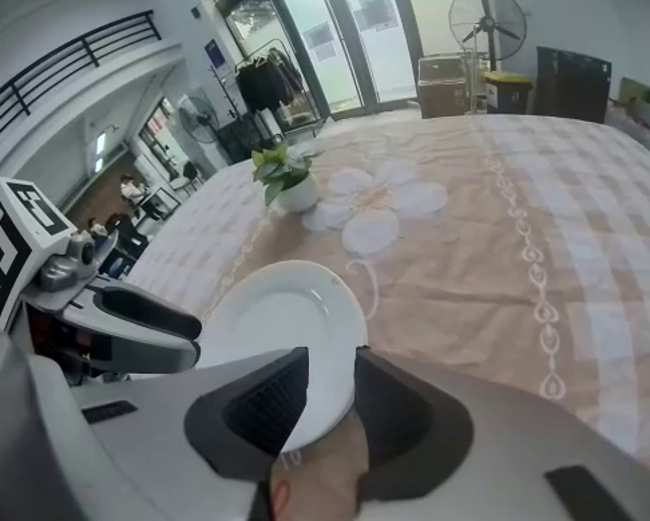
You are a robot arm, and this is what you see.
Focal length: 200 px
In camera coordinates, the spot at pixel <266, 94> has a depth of 2.24m.
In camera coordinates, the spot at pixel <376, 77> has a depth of 2.07m.
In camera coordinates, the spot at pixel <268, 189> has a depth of 0.22m.
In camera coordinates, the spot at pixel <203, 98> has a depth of 2.61m.
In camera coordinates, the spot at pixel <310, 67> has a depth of 2.17m.
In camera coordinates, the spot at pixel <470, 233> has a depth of 0.15m.
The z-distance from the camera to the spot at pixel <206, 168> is 3.55m.
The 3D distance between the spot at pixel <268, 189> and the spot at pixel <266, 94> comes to 3.12m.
